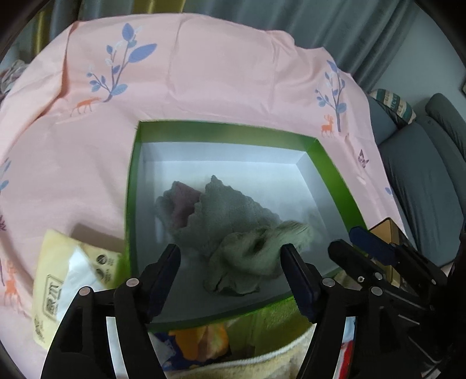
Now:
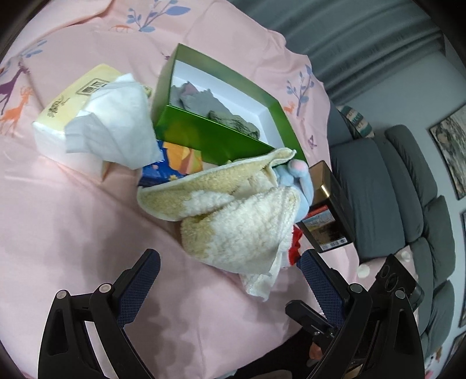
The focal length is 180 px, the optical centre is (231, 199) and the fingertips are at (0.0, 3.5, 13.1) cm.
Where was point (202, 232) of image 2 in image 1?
out of view
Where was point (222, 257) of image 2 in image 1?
out of view
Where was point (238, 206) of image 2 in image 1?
out of view
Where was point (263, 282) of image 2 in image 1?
out of view
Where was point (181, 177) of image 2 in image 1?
[203, 365]
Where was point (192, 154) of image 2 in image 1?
[210, 330]
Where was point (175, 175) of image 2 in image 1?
[195, 364]
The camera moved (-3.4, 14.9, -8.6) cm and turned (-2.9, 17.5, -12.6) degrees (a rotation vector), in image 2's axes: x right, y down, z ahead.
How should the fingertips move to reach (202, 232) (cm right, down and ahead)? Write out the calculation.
Match in image 1: out of view, so can't triangulate
Estimated depth ≈ 13.6 cm
Right of the camera = (x − centre x) × depth ÷ focal length = (202 − 231) × 13.6 ÷ 180 = -2.2 cm
Down from the camera = (y − centre y) × depth ÷ focal length = (232 − 199) × 13.6 ÷ 180 = 2.5 cm
Offset = (right, down, depth) − fingertips = (-2.2, 2.5, 13.6) − (0.0, 3.5, 13.1) = (-2.2, -1.0, 0.5) cm
Between the fingers? maybe
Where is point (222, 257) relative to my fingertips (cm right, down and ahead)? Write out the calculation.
Match in image 1: out of view, so can't triangulate
Estimated depth ≈ 13.8 cm
Right of the camera ≈ -0.7 cm
Down from the camera ≈ 4.6 cm
Offset = (right, down, depth) − fingertips = (-0.7, 4.6, 13.8) − (0.0, 3.5, 13.1) = (-0.7, 1.1, 0.7) cm
Between the fingers? maybe
